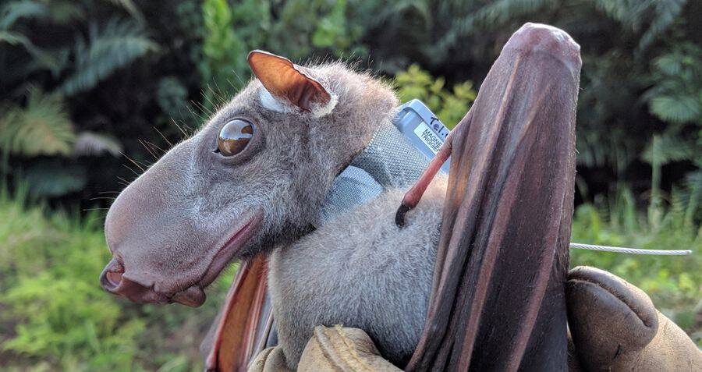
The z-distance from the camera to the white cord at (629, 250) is 264 mm.
